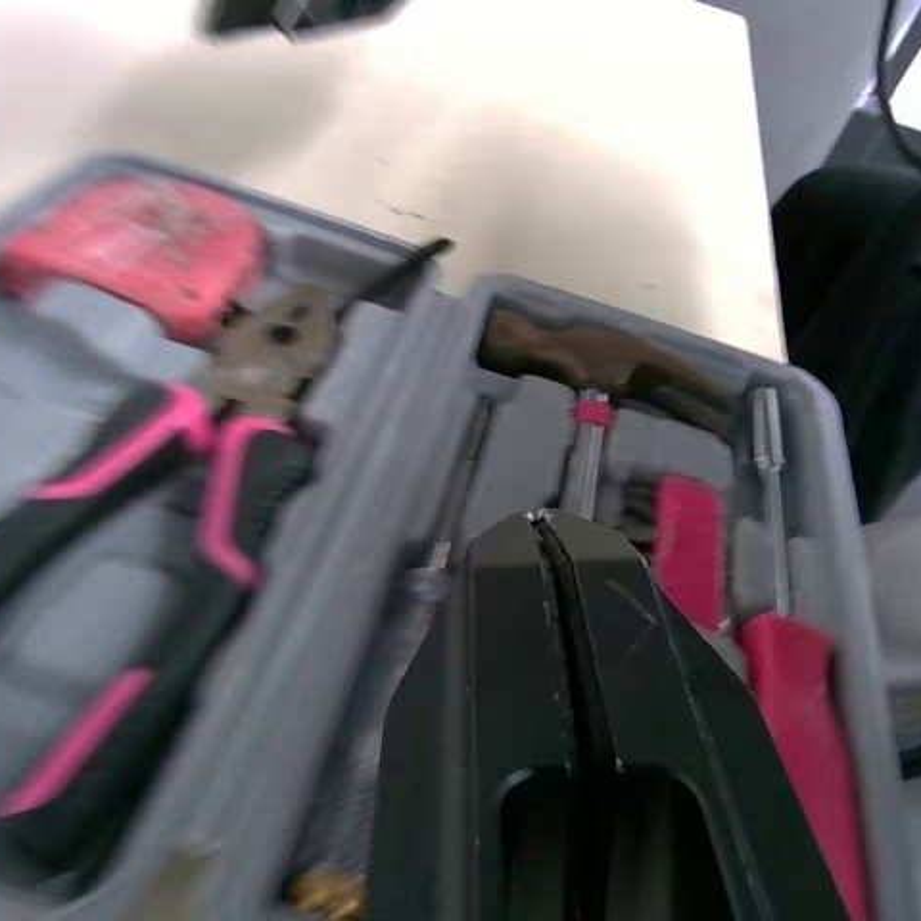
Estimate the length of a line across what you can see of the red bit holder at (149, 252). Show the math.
True size ~ 5.6 cm
Opposite edges: (36, 222), (253, 280)
Size in pixels = sqrt((253 - 36)**2 + (280 - 222)**2) = 225 px
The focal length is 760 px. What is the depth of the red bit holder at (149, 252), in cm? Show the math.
Depth = focal length * true size / size in pixels = 760 * 5.6 / 225 = 18.9 cm
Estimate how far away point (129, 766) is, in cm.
11.9
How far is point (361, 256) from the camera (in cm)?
22.7
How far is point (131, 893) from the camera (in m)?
0.11
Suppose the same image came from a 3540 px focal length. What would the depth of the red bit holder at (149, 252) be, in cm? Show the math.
Depth = focal length * true size / size in pixels = 3540 * 5.6 / 225 = 88.1 cm
